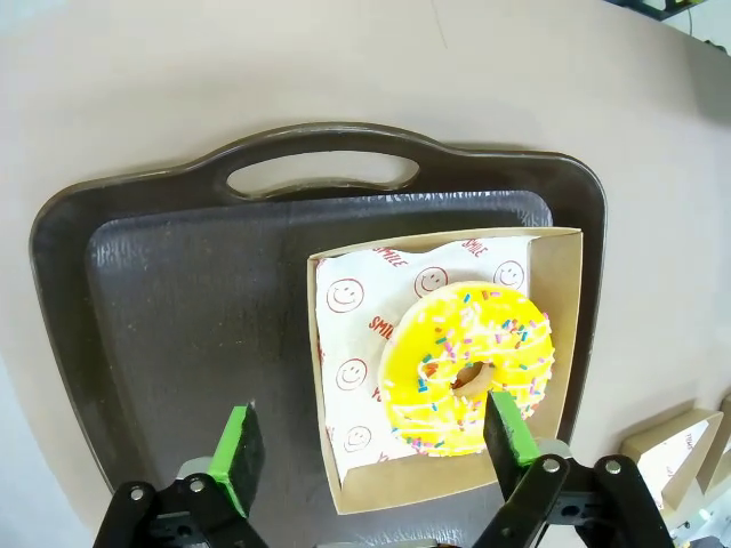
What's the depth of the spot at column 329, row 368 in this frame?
About 195 millimeters

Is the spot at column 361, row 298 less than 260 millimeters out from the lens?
Yes

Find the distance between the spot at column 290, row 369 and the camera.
About 212 millimeters

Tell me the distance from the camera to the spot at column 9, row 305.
About 175 millimeters

